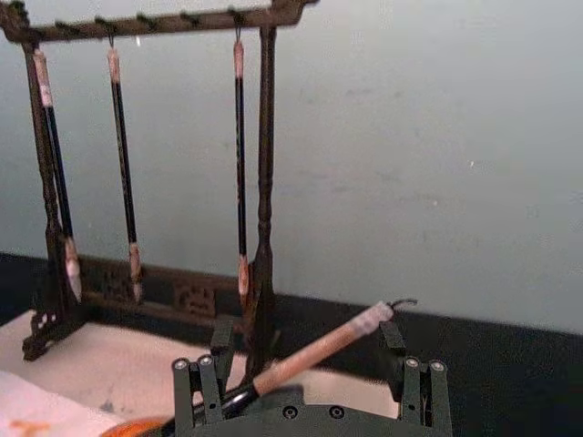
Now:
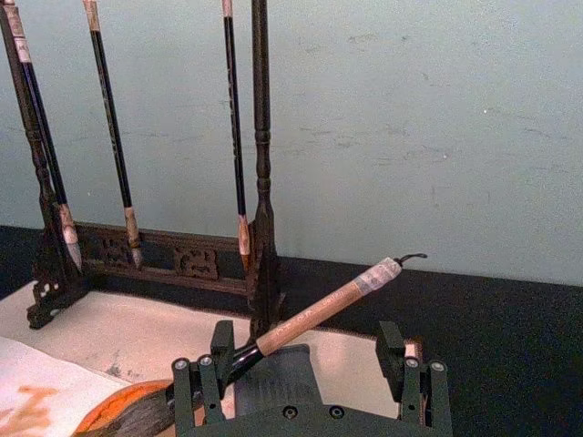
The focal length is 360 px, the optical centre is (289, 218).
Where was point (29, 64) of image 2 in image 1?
[51, 108]
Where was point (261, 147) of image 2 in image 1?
[264, 193]
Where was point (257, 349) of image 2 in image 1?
[252, 388]
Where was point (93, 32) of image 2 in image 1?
[113, 83]
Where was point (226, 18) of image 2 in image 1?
[237, 78]
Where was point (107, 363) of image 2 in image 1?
[102, 398]
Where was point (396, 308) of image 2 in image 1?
hidden
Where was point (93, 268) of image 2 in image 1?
[91, 301]
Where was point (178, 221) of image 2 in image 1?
[176, 255]
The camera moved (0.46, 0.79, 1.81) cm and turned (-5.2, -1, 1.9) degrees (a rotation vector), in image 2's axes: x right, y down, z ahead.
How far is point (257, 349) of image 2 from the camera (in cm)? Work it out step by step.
In image 1: (252, 388)
Lens distortion: small
Without the rotation = (252, 388) rotated by (5.2, 1, -1.9) degrees = (265, 350)
Parallax in x = 265 − 257 = 8 px, too small to triangulate
Depth by eye ≈ 25.0 cm
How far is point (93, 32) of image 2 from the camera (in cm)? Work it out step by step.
In image 1: (113, 83)
Lens distortion: small
Without the rotation = (113, 83) rotated by (5.2, 1, -1.9) degrees = (109, 52)
Parallax in y = 52 − 32 = 20 px
Pixels from centre = 52 − 218 = -166 px
Depth = (focal length × move down − pixels from centre × move ahead) / parallax = (360 × 0.79 − (-166) × 1.81) / 20 = (284.4 − (-300.46)) / 20 = 584.86 / 20 = 29.2 cm
